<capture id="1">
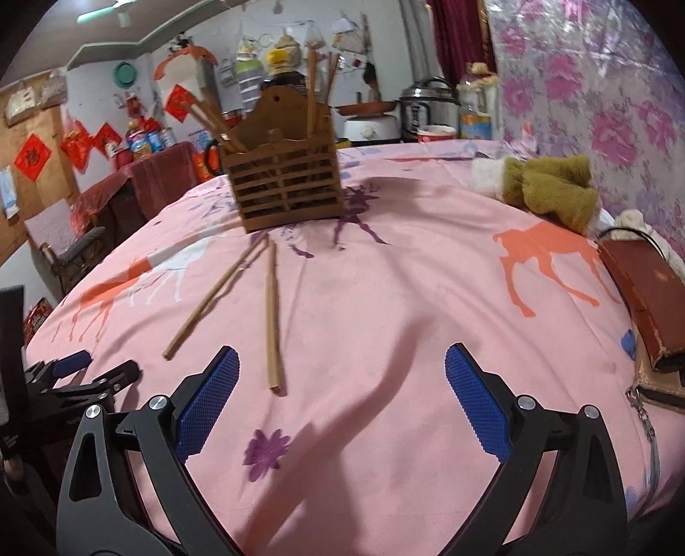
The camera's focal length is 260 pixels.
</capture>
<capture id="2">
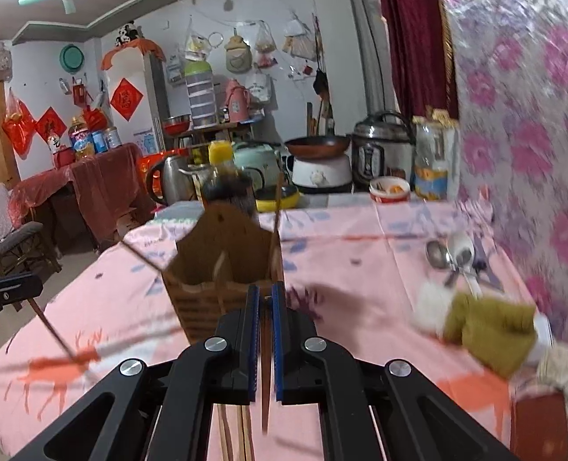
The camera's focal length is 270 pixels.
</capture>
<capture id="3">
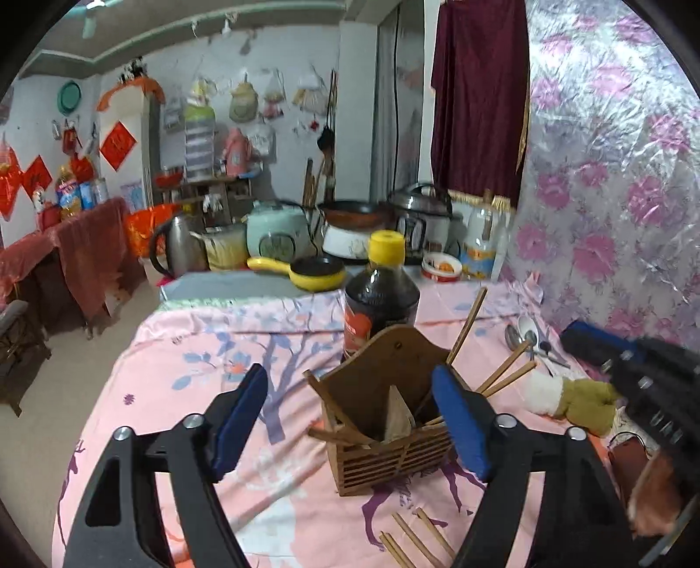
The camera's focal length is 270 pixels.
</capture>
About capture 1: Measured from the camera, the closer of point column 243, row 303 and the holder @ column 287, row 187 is point column 243, row 303.
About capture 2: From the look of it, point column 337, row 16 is 171.4 cm from the camera.
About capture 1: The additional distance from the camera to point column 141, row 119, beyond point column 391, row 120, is 105.8 cm.
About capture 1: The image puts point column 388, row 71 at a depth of 174.9 cm.
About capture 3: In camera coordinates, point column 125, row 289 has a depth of 146.7 cm.
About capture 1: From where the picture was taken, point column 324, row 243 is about 28.5 cm away.
